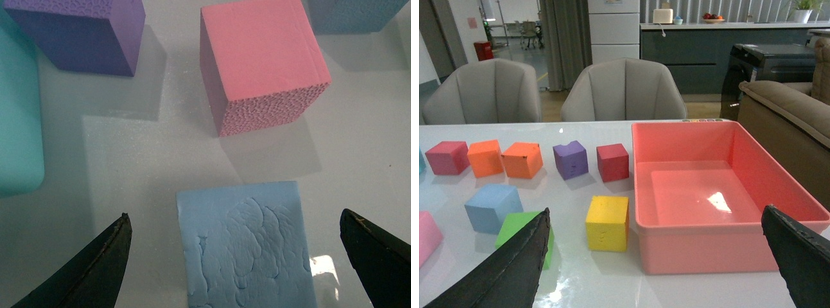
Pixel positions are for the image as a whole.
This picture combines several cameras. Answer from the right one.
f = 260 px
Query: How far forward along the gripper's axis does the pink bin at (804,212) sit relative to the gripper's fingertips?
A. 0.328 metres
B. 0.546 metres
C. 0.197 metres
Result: C
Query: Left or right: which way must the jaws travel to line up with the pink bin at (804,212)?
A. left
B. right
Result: B
